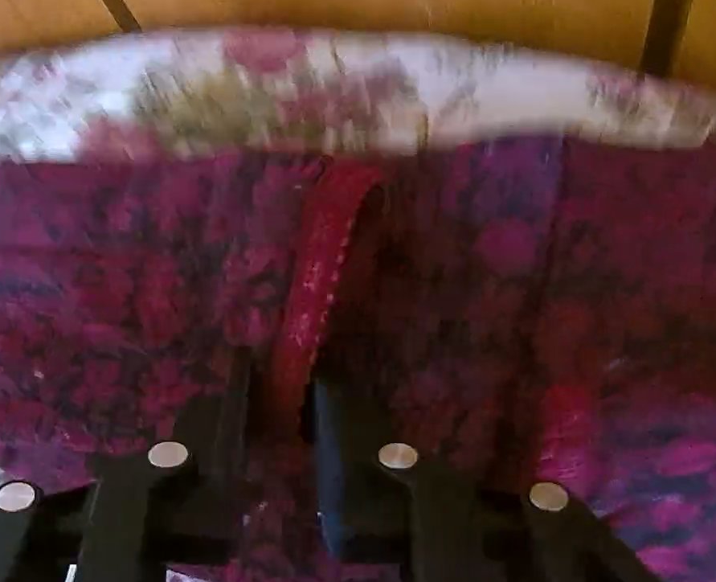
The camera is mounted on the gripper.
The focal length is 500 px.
* **point-to-point distance the spot at pixel 287,92–the spot at pixel 570,410 (metres):** 0.178
* **camera proximity the spot at pixel 570,410 vs the spot at pixel 287,92:** spot at pixel 570,410
* **range the spot at pixel 206,47 to the spot at pixel 373,544 (metres):** 0.272
* **depth order the spot at pixel 618,55 vs the spot at pixel 206,47 - farther:** spot at pixel 206,47
* **the spot at pixel 230,502 distance to camera (metres):** 0.073
* **farther target (the spot at pixel 560,212, the spot at pixel 373,544):** spot at pixel 560,212
